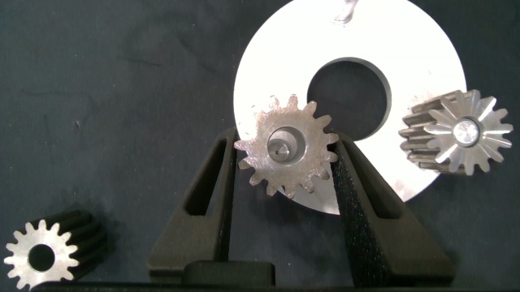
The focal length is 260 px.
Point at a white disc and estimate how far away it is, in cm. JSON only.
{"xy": [392, 39], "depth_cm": 15.0}
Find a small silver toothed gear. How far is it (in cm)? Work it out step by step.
Pixel: (288, 153)
Edge pixels: (253, 184), (322, 116)
Apparent size = √((322 - 253)² + (184 - 116)²) = 97 px
Actual size ≈ 3.9 cm
Depth = focal length × actual size / apparent size = 260 × 3.9 / 97 = 10.5 cm
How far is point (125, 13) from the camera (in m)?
0.17
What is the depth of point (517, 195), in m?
0.16
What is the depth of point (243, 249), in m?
0.17
